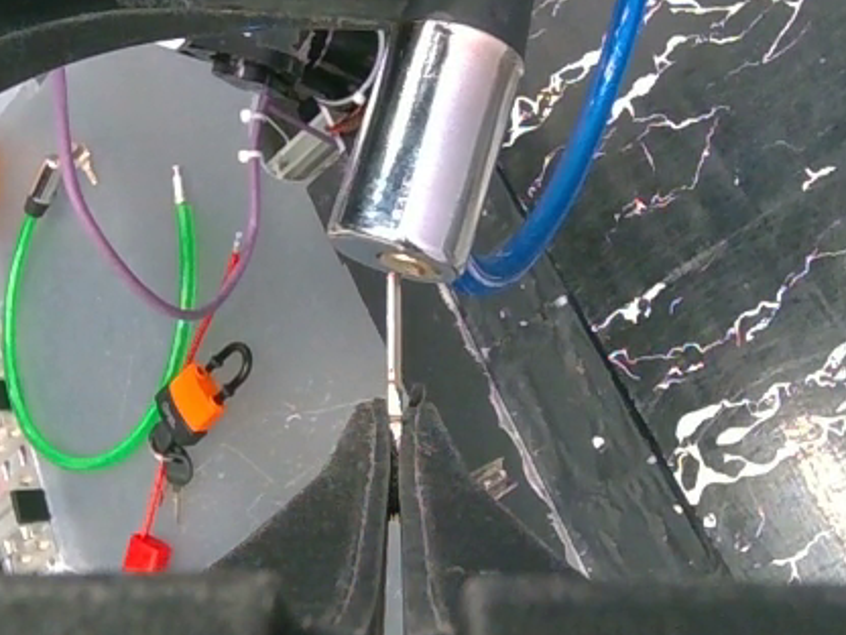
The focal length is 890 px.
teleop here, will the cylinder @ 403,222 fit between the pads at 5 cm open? yep
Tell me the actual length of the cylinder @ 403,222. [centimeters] 4.3 cm
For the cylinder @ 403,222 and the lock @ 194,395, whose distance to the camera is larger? the lock
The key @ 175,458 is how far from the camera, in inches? 25.4 in
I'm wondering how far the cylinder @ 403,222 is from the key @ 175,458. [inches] 21.5 in
